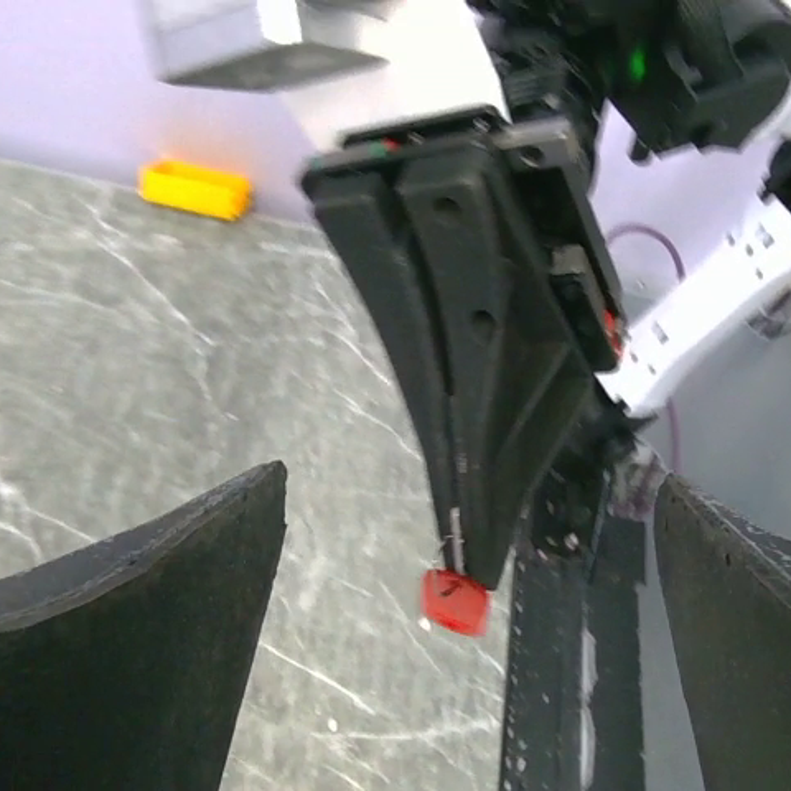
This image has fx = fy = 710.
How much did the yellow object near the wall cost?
I can't tell what it cost from the photo.
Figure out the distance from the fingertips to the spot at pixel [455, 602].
Around 8.7 centimetres.
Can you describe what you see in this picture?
A black robot gripper holds a small red object over a grey veined surface, with a yellow object near a pale wall and two dark gripper fingers at the bottom edges.
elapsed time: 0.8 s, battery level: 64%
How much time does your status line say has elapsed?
The elapsed time is 0.8 s.
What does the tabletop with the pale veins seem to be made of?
It seems to be made of stone such as marble, or a material patterned to look like it.
